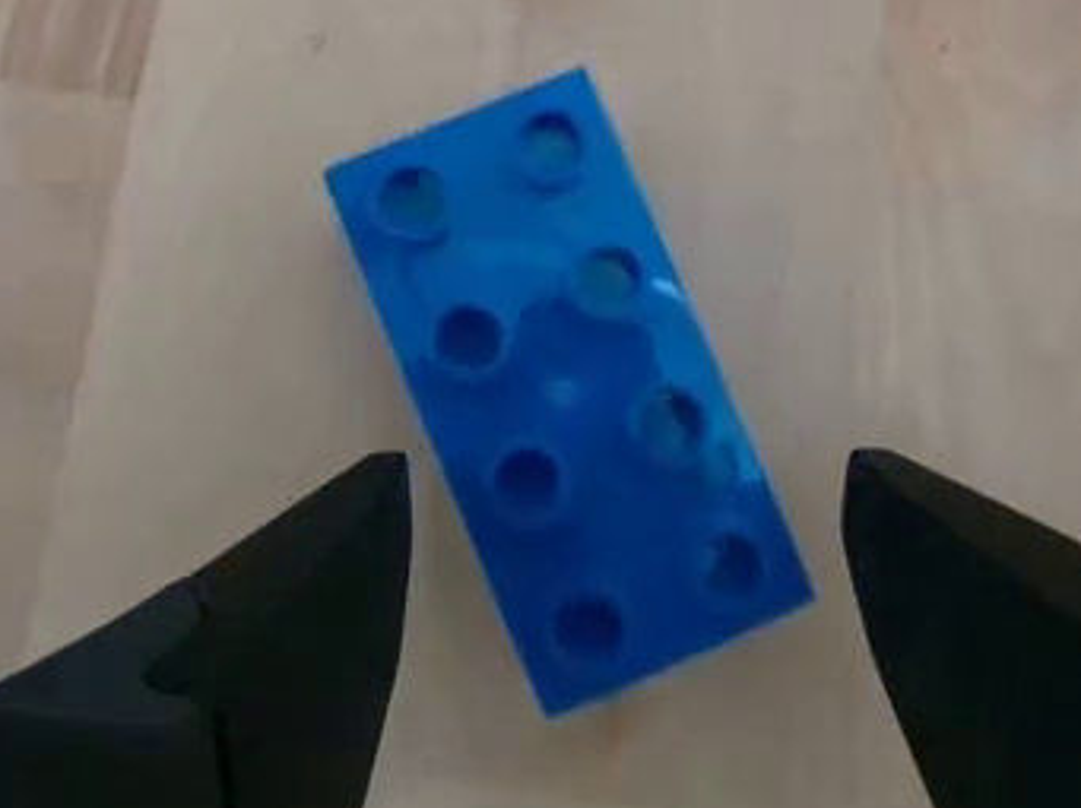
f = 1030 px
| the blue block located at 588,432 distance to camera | 0.109 meters. |
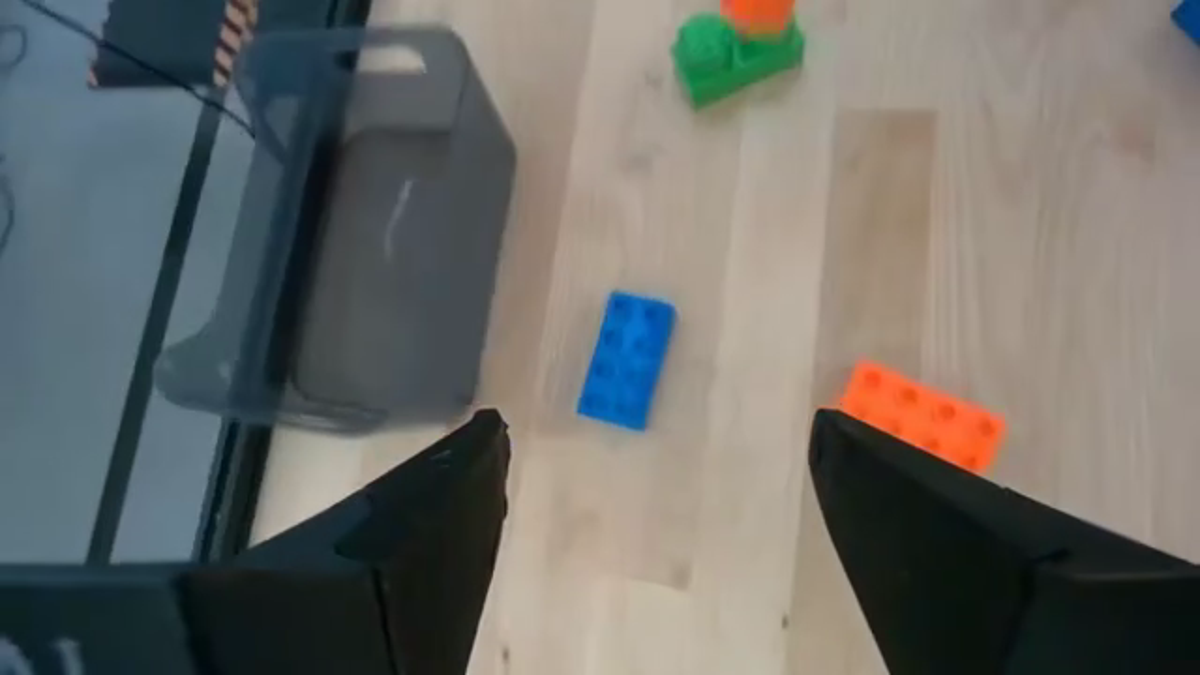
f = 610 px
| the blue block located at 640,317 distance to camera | 0.295 meters. |
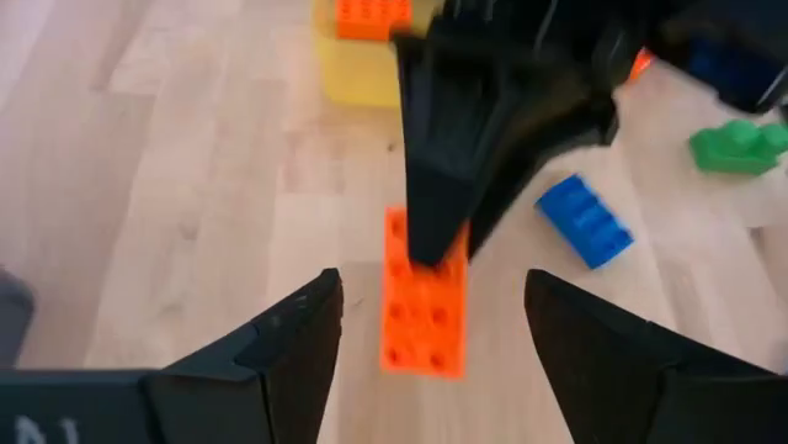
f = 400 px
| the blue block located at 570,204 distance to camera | 0.283 meters. |
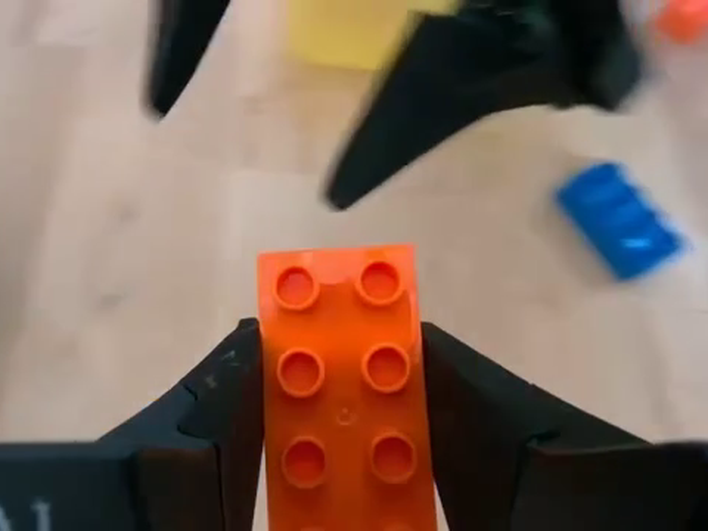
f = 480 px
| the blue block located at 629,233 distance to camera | 0.255 meters. |
